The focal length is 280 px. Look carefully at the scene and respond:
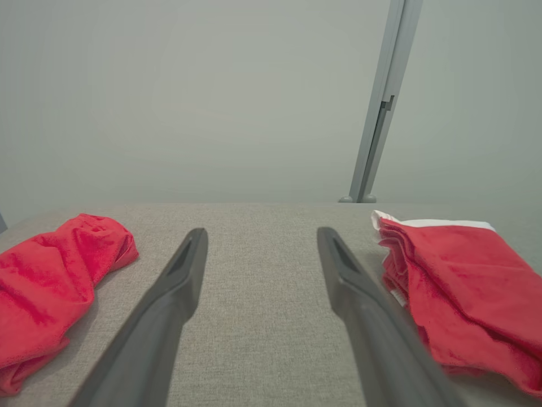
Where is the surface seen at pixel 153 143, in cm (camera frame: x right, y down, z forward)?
(-28.4, -14.5, 66.8)

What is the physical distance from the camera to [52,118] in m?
0.620

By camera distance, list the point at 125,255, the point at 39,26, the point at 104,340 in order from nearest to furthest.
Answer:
the point at 104,340, the point at 125,255, the point at 39,26

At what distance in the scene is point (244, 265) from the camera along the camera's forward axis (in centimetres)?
29.9

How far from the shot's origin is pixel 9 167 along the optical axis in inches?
26.02

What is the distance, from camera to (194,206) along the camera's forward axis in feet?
1.414

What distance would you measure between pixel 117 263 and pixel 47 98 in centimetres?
55.0

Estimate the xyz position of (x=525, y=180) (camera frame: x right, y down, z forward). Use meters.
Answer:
(0.759, -0.069, 0.805)

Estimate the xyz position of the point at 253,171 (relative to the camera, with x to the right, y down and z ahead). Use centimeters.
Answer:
(-4.5, -8.2, 72.3)

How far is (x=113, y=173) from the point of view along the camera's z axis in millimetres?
693

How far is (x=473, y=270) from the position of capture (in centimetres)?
23.0

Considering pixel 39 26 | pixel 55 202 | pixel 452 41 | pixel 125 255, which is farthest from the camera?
pixel 55 202

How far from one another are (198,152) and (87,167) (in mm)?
279

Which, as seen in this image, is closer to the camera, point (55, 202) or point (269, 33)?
point (269, 33)

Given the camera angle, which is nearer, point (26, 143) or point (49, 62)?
point (49, 62)

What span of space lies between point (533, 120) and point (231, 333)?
941 millimetres

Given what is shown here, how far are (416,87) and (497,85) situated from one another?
209mm

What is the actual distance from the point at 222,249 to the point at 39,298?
174 mm

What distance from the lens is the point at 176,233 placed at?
0.354m

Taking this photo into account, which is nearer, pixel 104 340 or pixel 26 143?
pixel 104 340

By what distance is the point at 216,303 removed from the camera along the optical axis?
25.1 centimetres

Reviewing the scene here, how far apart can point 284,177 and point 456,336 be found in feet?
1.897

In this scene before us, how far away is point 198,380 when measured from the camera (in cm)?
19.1
